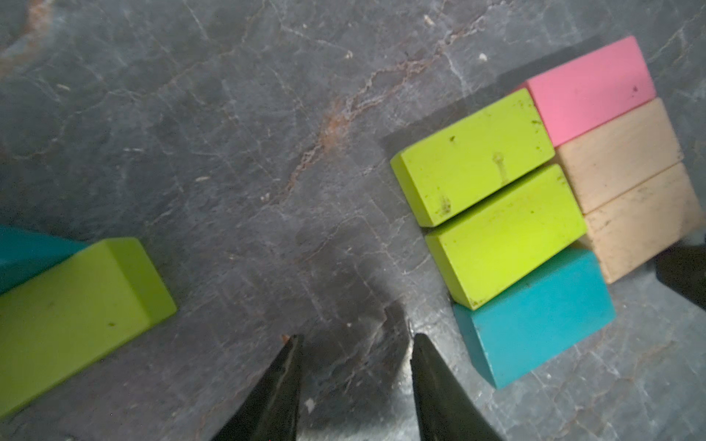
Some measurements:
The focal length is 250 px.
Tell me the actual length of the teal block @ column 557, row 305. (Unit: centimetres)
6
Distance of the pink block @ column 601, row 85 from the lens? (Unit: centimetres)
11
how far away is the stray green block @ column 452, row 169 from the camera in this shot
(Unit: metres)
0.09
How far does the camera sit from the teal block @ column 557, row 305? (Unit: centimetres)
10
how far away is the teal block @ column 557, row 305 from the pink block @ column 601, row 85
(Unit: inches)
4
